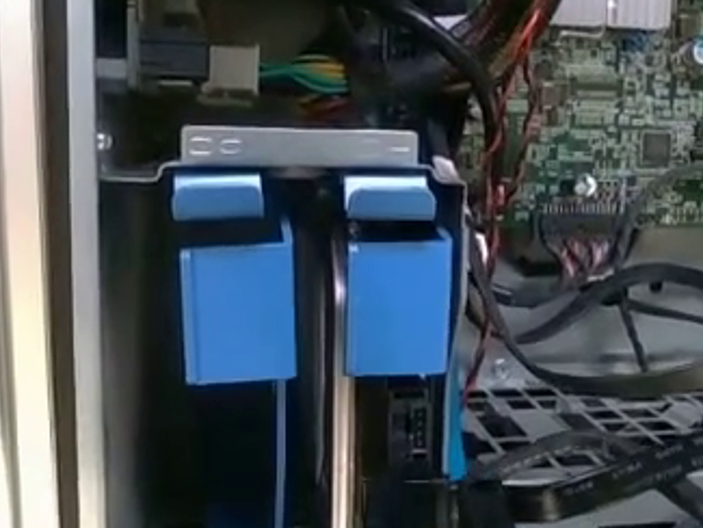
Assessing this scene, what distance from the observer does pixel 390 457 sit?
0.572ft

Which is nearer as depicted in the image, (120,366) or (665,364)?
(120,366)

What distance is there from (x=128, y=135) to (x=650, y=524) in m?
0.180

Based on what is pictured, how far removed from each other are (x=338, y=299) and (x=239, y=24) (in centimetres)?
14.3

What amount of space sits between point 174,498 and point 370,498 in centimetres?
11.4

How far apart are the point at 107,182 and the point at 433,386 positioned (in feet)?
0.244

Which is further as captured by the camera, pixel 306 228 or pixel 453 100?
pixel 453 100

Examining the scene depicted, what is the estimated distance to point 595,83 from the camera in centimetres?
30.2

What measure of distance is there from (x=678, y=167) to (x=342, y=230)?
0.192 m

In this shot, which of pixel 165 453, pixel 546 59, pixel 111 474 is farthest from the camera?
pixel 546 59

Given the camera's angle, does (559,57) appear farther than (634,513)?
Yes

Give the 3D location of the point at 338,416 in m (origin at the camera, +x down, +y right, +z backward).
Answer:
(0.031, -0.003, -0.174)

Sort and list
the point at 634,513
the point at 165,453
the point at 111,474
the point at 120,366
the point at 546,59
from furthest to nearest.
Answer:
1. the point at 546,59
2. the point at 165,453
3. the point at 634,513
4. the point at 120,366
5. the point at 111,474

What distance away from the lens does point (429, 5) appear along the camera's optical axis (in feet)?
0.877

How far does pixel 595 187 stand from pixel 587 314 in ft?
0.160

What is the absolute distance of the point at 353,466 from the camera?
0.573 ft

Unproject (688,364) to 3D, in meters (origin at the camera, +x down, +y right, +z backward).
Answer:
(0.039, 0.131, -0.331)

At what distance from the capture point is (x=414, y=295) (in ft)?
0.540

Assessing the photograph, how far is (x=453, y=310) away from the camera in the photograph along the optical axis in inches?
6.70

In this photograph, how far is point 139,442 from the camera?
23.5 cm

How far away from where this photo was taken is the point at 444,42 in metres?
0.219

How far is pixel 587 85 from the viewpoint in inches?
11.89

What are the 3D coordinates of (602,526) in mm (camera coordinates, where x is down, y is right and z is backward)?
(74, 71, -241)
